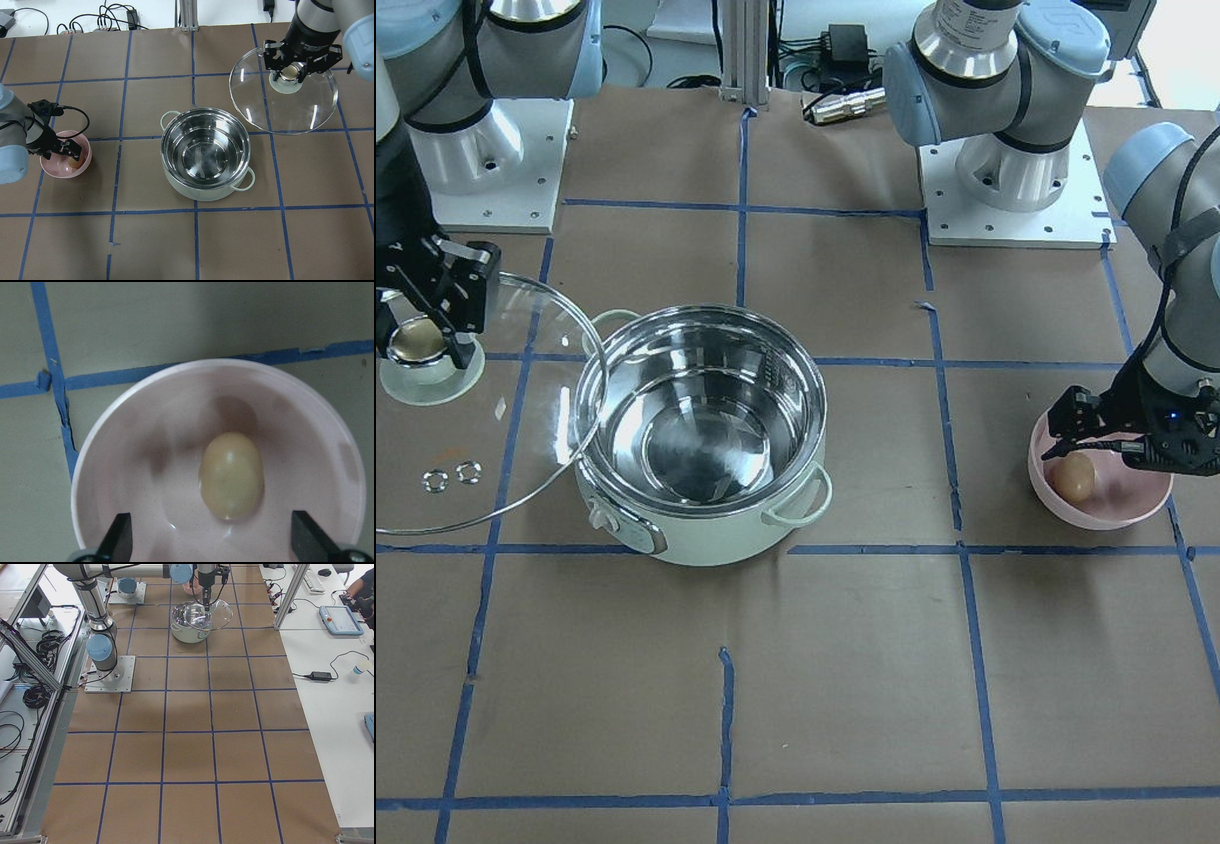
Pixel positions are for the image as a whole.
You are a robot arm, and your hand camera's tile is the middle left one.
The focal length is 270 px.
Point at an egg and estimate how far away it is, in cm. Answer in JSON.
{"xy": [232, 476], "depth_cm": 16.8}
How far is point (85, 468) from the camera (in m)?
0.135
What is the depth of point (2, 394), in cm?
19.4
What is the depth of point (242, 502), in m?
0.170
